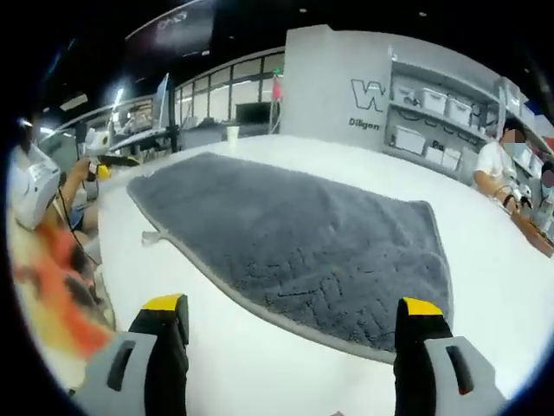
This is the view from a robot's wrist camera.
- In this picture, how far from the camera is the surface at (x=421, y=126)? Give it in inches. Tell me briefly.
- That's 70.1 inches.
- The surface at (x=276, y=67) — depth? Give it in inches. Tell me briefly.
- It's roughly 113.3 inches from the lens.
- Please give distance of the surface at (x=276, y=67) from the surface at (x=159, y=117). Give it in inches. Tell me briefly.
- About 140.5 inches apart.
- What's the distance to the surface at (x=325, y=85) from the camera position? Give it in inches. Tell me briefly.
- It's 86.6 inches away.
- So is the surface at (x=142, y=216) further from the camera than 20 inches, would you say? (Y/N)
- N
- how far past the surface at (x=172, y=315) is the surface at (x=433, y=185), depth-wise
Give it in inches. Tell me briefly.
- 17.9 inches, approximately.
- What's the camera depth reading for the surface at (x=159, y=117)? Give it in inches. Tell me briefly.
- 21.3 inches, roughly.
